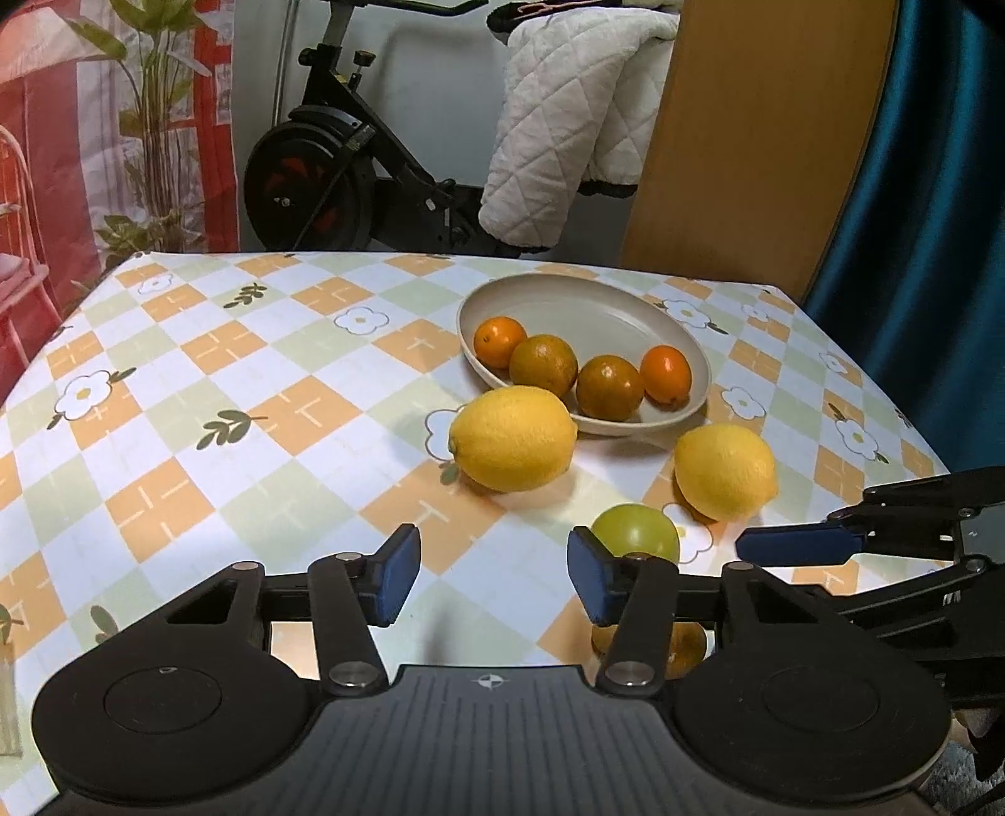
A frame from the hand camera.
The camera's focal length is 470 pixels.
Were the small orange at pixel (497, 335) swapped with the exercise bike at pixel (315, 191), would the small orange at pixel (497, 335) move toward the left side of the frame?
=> Yes
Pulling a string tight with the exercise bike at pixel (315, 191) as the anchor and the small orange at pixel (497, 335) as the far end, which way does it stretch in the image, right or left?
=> Right
